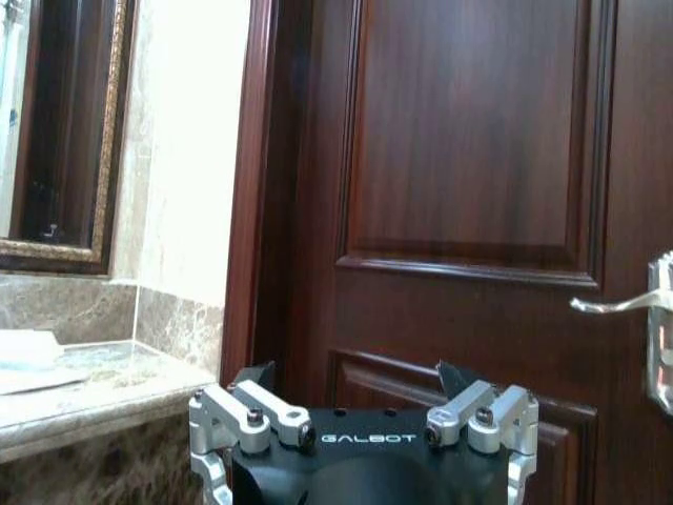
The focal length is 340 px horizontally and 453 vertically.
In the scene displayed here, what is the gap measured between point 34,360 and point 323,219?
0.546 m

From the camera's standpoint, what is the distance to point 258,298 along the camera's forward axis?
0.712m

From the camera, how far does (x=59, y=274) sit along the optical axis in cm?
79.0

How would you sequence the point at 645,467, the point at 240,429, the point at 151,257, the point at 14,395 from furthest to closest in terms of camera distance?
the point at 151,257 > the point at 14,395 > the point at 645,467 > the point at 240,429

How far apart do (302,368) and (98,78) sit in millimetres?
738

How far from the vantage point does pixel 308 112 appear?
0.797 meters

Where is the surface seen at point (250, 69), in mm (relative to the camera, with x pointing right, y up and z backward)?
(-194, 299, -730)

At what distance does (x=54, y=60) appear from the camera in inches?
31.56

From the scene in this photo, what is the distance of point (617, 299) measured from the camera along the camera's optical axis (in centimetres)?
46.4

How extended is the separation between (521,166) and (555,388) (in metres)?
0.255

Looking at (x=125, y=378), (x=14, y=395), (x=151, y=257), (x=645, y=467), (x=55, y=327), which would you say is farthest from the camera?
(x=151, y=257)

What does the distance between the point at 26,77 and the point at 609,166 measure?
3.711ft

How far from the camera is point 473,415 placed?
14.0 centimetres

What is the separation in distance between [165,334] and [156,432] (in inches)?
9.58

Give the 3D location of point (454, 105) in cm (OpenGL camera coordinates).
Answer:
(20.0, 20.1, -61.0)

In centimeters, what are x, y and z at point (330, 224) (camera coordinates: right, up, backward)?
(-2.4, 5.3, -74.1)

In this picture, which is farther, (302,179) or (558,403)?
(302,179)

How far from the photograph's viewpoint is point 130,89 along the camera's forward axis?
35.75 inches

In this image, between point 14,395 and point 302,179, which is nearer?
point 14,395

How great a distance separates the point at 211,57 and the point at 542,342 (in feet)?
2.844

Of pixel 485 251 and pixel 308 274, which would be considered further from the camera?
pixel 308 274

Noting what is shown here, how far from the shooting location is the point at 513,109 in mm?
554

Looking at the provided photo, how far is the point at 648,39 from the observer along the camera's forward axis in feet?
1.527
